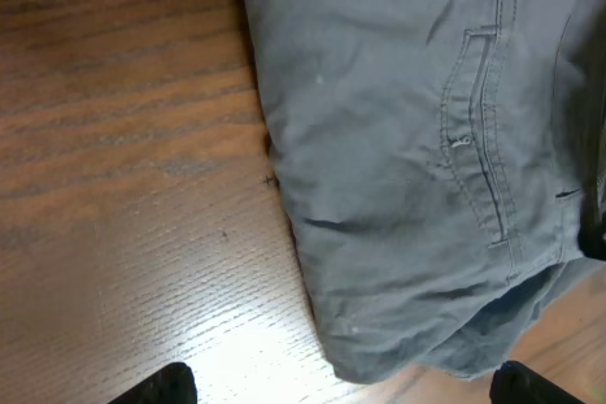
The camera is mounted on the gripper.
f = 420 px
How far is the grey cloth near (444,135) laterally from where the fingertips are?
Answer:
Right by 6.3cm
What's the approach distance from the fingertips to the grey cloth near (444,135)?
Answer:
19.6cm
